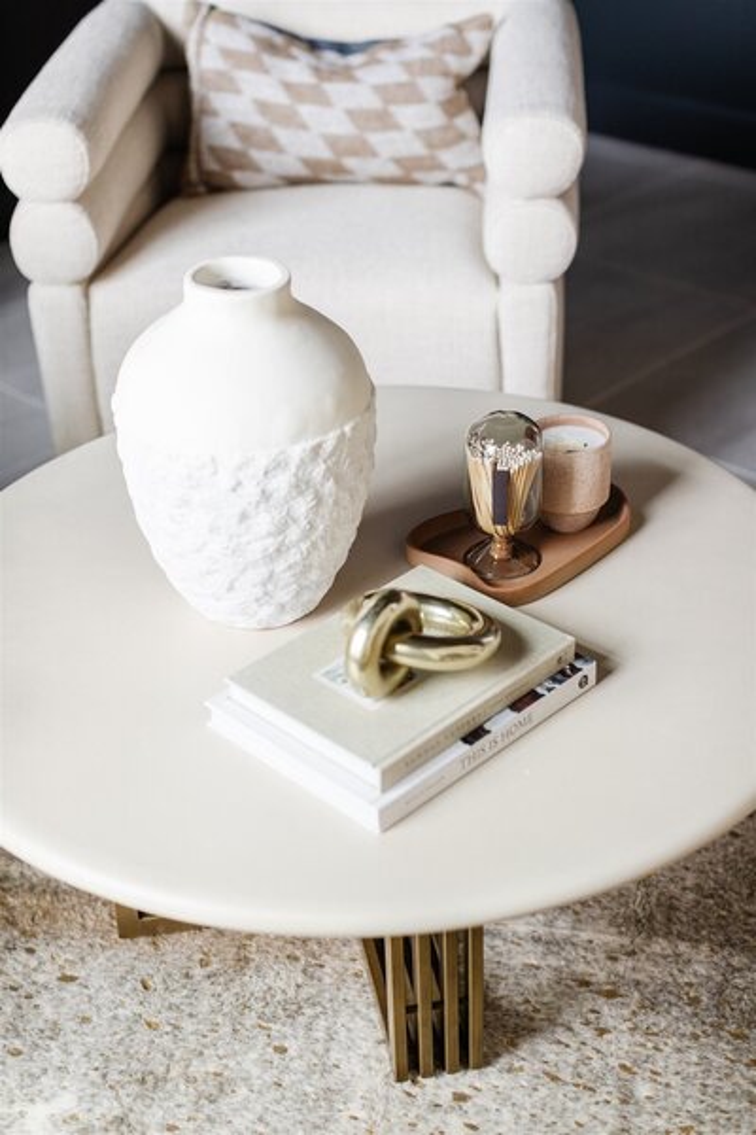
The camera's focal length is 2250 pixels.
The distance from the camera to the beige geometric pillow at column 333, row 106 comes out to 3.23 m.
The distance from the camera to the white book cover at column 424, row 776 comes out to 1.94 m.
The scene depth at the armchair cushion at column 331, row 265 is 3.05 m.
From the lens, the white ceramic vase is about 2.03 m away.
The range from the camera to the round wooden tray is 2.27 m.
